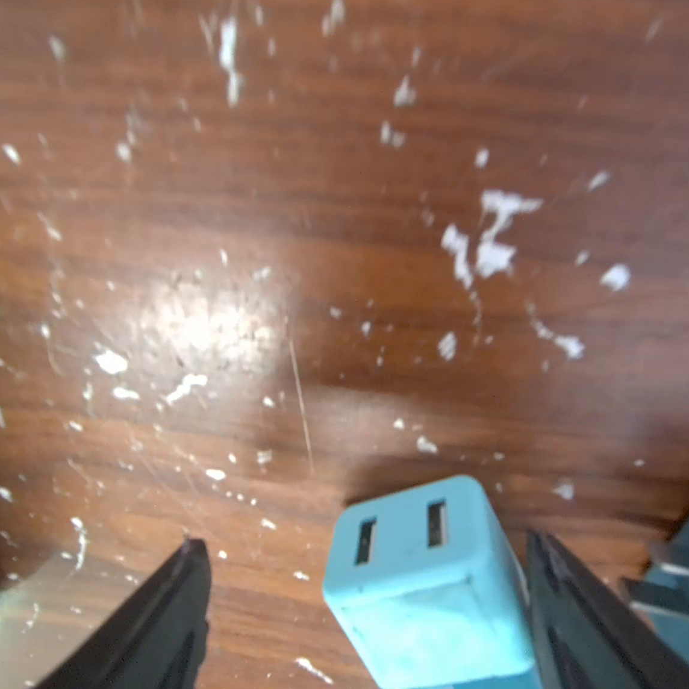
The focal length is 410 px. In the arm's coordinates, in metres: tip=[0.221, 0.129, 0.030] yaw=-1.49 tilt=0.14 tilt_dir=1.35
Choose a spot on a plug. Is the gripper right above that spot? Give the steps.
Plug: at (426, 595)
Spot straight below the gripper: (351, 564)
Gap right in the image ≈ 0.016 m
Gap up in the image ≈ 0.005 m, after correcting for the viewing angle (in raw pixels, the point is below the landing spot)
Image right, in the arm's axes = (cos(yaw), sin(yaw)) = (cos(-1.49), sin(-1.49)) = (0.081, -0.997)
Image up, in the arm's axes = (-sin(yaw), cos(yaw)) = (0.997, 0.081)
Move = gap right × image right + gap up × image up = 0.016 × (0.081, -0.997) + 0.005 × (0.997, 0.081) = (0.006, -0.016) m
Goal = tip + move = (0.221, 0.129) + (0.006, -0.016) = (0.227, 0.113) m
Distance to move = √(0.006² + (-0.016)²) = 0.017 m
Lined up (within 0.02 m)? 0.017 < 0.02, so yes
